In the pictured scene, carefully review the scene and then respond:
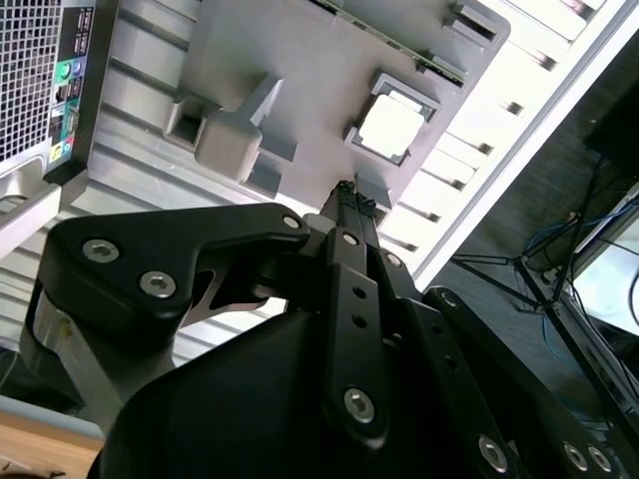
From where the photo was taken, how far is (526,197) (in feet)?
4.20

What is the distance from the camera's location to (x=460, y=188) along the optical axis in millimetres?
375

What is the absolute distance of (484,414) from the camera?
0.07 meters

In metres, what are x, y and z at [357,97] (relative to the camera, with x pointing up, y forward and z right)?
(0.116, 0.326, 0.033)

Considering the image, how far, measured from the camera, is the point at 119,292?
2.65 inches

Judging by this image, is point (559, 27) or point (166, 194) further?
point (166, 194)

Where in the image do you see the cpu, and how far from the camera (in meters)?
(391,129), 0.323 meters

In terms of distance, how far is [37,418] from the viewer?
0.80 metres

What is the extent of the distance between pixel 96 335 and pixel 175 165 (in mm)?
325

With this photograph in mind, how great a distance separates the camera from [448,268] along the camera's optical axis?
143.4 centimetres

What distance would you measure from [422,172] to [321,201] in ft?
0.32

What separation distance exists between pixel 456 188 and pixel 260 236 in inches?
12.34

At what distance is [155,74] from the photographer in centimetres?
32.8

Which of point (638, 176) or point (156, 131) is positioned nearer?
point (156, 131)

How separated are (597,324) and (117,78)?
1.68 meters

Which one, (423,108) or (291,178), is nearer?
(423,108)

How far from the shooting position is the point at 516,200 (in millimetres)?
1290

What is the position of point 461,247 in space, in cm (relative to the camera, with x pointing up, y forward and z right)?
(-3.7, 139.7, 50.8)
